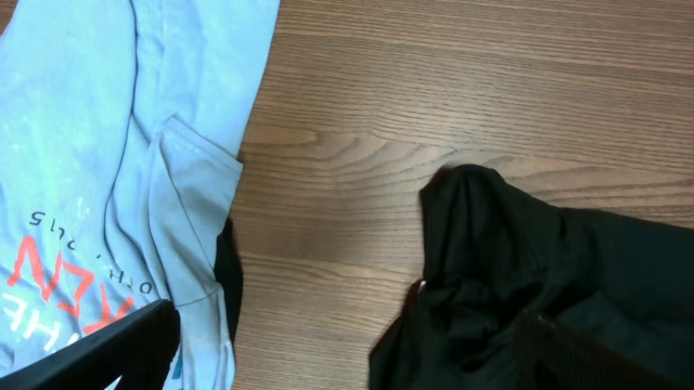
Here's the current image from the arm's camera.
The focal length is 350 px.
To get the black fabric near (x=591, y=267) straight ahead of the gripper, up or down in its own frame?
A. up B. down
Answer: B.
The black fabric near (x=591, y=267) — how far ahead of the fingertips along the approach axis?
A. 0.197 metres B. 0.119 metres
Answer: A.
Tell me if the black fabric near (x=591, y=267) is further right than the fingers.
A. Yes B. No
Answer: A.
